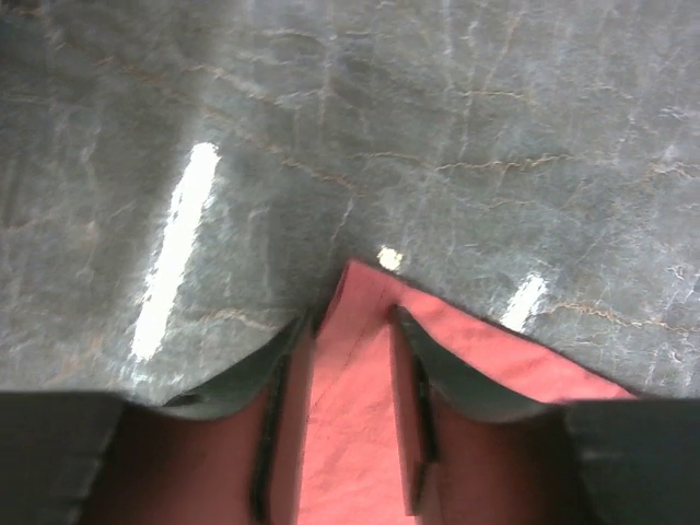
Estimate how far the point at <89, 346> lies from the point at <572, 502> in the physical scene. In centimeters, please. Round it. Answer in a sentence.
The estimated distance from the point at <89, 346> to the point at <572, 502> is 15 cm.
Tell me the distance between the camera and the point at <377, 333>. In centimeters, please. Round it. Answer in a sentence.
From where the picture was taken, the point at <377, 333> is about 16 cm away.
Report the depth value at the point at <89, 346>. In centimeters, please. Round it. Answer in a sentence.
The z-distance from the camera to the point at <89, 346> is 14 cm.
